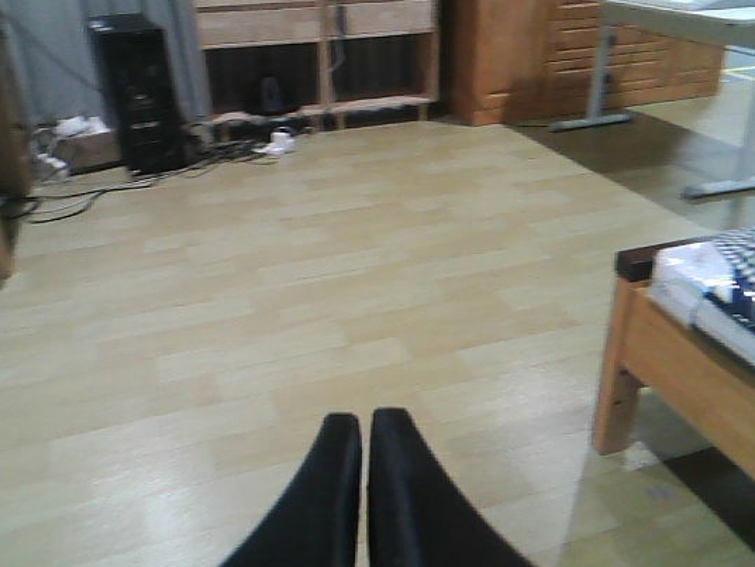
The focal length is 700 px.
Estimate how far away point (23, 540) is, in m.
1.258
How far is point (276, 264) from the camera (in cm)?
219.8
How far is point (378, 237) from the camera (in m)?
2.352
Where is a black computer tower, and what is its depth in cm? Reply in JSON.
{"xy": [130, 45], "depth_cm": 271.7}
